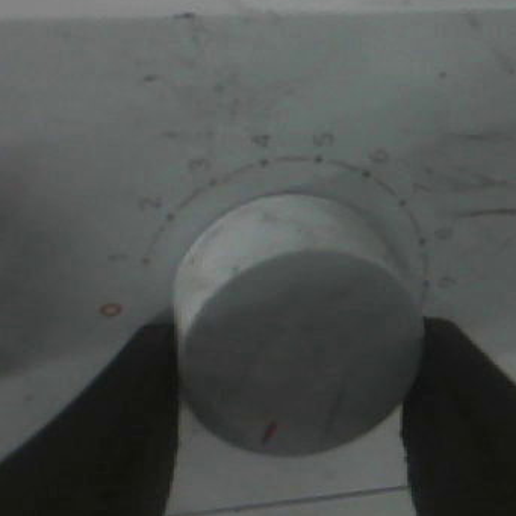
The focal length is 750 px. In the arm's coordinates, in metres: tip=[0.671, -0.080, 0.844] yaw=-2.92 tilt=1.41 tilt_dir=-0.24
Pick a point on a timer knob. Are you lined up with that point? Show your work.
Timer knob: pixel (297, 300)
Spot straight below the gripper: (290, 375)
Offset right in the picture ≈ 0.016 m
Offset up in the picture ≈ 0.013 m
Picture right, in the arm's axes = (cos(yaw), sin(yaw)) = (cos(-2.92), sin(-2.92)) = (-0.976, -0.220)
Picture up, in the arm's axes = (-sin(yaw), cos(yaw)) = (0.220, -0.976)
Move = offset right × picture right + offset up × picture up = 0.016 × (-0.976, -0.220) + 0.013 × (0.220, -0.976) = (-0.013, -0.016) m
Target = tip + move = (0.671, -0.080) + (-0.013, -0.016) = (0.658, -0.096) m
Length of the move = √((-0.013)² + (-0.016)²) = 0.021 m
Lined up (within 0.02 m)? 0.021 ≥ 0.02, so no
